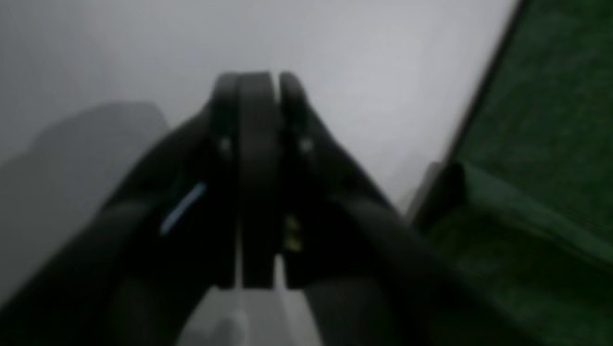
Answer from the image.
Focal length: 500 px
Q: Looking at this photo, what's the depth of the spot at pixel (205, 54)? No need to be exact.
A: 15 cm
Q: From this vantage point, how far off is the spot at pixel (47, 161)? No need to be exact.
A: 14 cm
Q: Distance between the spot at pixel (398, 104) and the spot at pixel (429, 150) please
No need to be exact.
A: 2 cm
